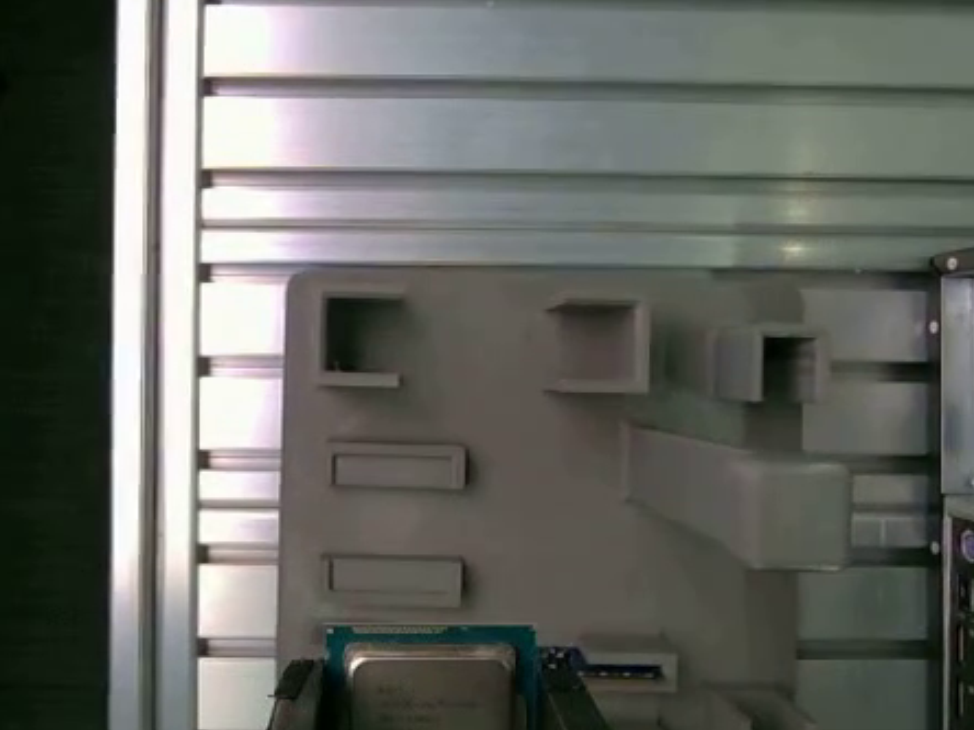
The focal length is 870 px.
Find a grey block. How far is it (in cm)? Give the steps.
Pixel: (777, 509)
Edges: (730, 551), (748, 452)
Size in the image = √((748 - 730)² + (551 - 452)²) = 101 px
True size ≈ 2.7 cm
Distance = focal length · true size / size in the image = 870 · 2.7 / 101 = 23.3 cm
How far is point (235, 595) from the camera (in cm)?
36.9
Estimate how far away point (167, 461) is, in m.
0.370
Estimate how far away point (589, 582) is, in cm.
36.2
